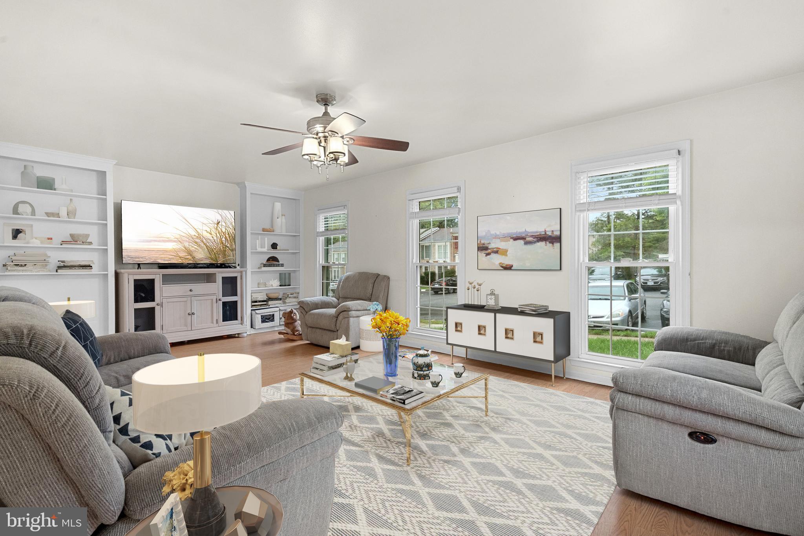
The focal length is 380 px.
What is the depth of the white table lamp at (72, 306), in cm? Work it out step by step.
Edges: (50, 305), (96, 305)
True size: about 33.4 cm
Size in the image = 96 - 50 = 46 px
Distance from the camera = focal length * true size / size in the image = 380 * 33.4 / 46 = 275.9 cm
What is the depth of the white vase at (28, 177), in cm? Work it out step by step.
Edges: (28, 164), (28, 187)
True size: about 28.2 cm
Size in the image = 187 - 164 = 23 px
Distance from the camera = focal length * true size / size in the image = 380 * 28.2 / 23 = 465.9 cm
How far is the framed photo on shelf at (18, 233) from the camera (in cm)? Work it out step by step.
Edges: (3, 233), (33, 233)
True size: about 35.4 cm
Size in the image = 33 - 3 = 30 px
Distance from the camera = focal length * true size / size in the image = 380 * 35.4 / 30 = 448.4 cm
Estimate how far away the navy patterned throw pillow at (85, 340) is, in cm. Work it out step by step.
Edges: (65, 310), (102, 359)
True size: about 34.6 cm
Size in the image = sqrt((102 - 65)^2 + (359 - 310)^2) = 61 px
Distance from the camera = focal length * true size / size in the image = 380 * 34.6 / 61 = 215.5 cm
